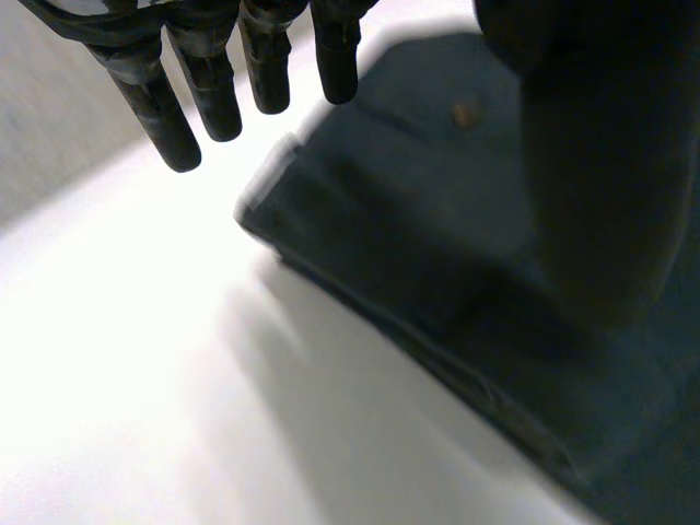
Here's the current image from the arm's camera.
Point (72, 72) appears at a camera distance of 549 millimeters.
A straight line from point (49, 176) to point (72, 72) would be 141 millimeters long.
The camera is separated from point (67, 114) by 564 millimeters.
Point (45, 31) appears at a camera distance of 519 millimeters.
